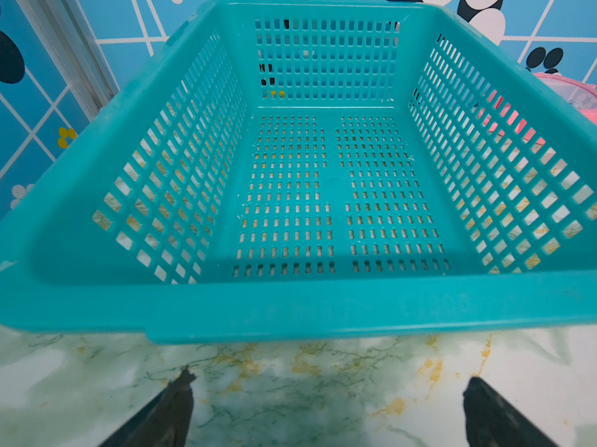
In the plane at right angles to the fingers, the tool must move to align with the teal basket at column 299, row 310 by 0.7 centimetres to the left and 3.1 centimetres up.
